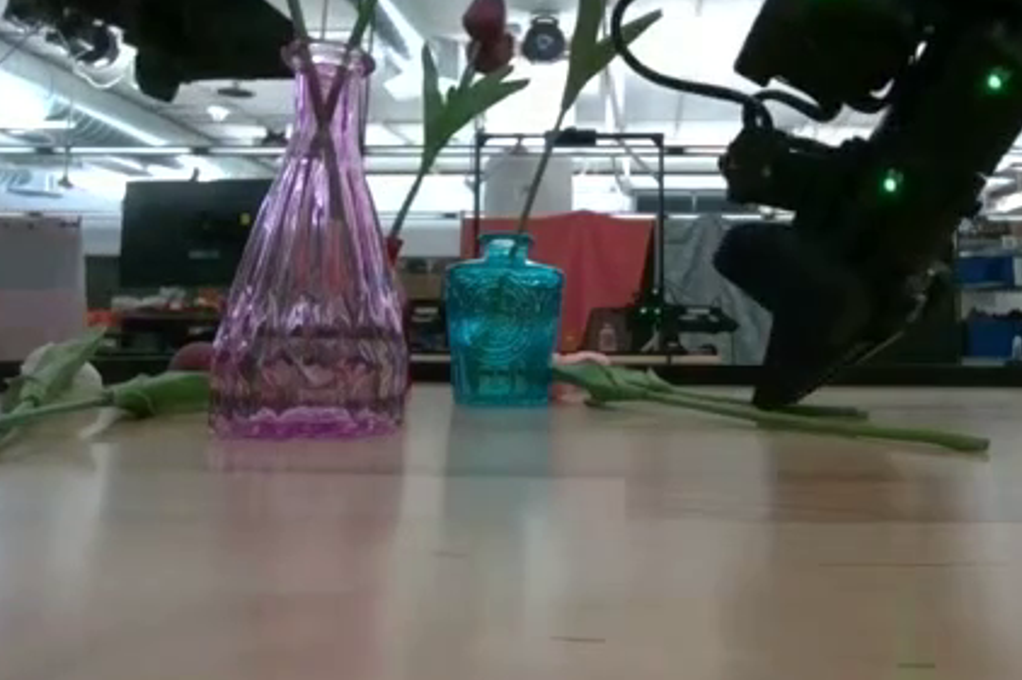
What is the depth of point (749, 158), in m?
0.380
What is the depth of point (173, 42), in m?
0.515
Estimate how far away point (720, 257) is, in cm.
33.4
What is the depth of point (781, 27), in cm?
34.3
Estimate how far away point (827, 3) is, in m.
0.337
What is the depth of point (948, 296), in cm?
42.7
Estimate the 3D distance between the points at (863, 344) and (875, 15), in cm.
14.4
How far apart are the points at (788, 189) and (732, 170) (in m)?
0.030
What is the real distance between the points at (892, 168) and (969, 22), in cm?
8.6
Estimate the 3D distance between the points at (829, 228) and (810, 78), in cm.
7.1
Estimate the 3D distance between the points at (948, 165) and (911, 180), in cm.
1.6
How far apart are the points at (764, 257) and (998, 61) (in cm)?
13.0
